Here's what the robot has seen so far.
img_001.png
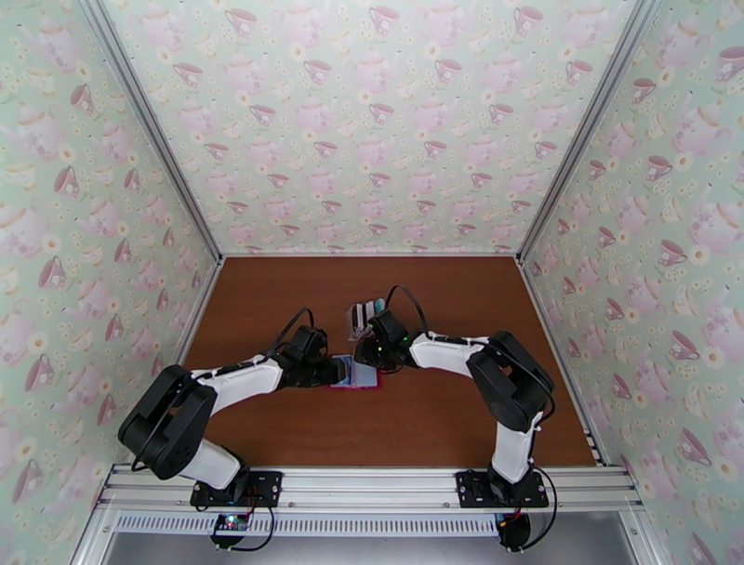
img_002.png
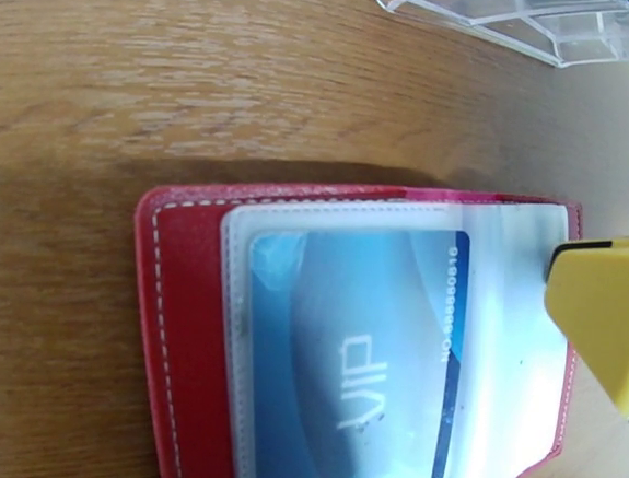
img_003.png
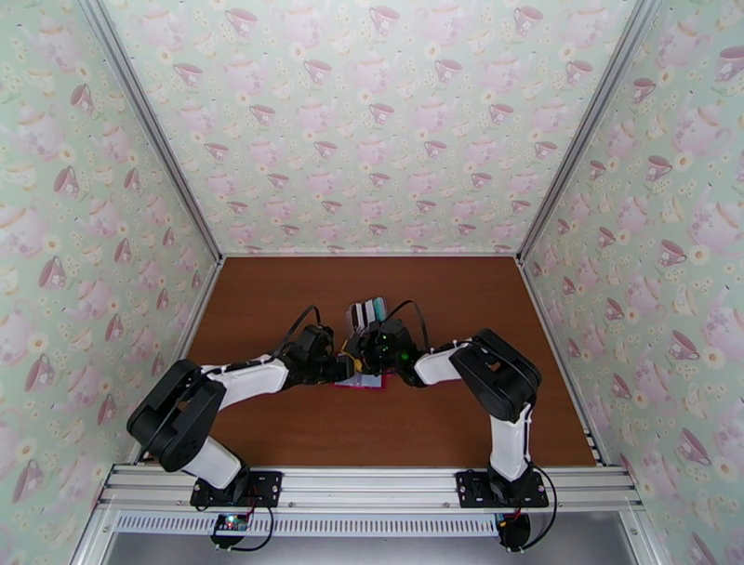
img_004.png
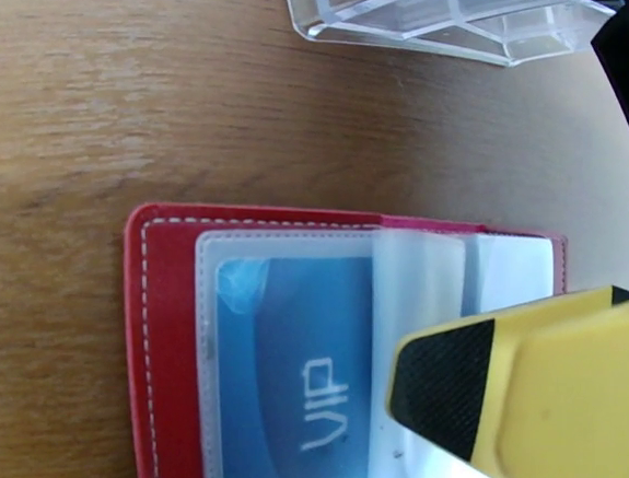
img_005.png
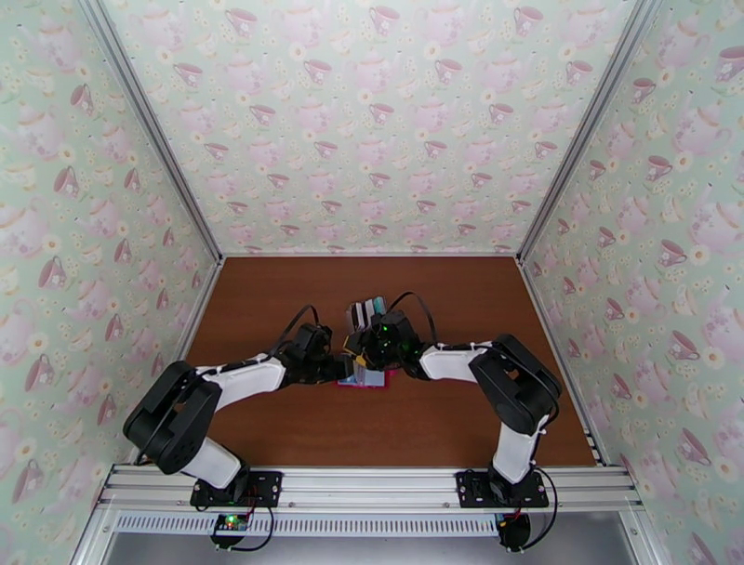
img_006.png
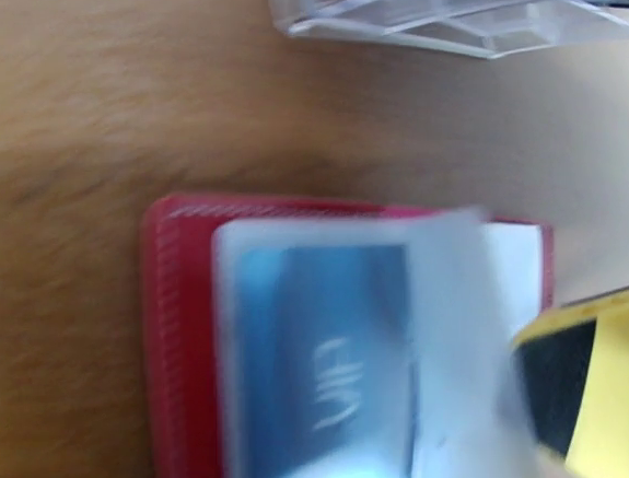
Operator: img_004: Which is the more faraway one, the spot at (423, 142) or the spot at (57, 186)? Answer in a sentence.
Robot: Between the spot at (423, 142) and the spot at (57, 186), the one lying at greater depth is the spot at (423, 142).
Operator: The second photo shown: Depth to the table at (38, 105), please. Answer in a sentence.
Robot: The z-distance from the camera to the table at (38, 105) is 70 mm.
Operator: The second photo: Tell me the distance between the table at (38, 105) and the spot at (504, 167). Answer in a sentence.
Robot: The real-world distance between the table at (38, 105) and the spot at (504, 167) is approximately 123 mm.
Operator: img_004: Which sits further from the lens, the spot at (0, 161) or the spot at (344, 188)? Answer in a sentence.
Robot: Of the two, the spot at (344, 188) and the spot at (0, 161), the farther is the spot at (344, 188).
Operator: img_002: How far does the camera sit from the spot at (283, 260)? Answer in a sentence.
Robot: Seen from the camera, the spot at (283, 260) lies at a depth of 82 mm.
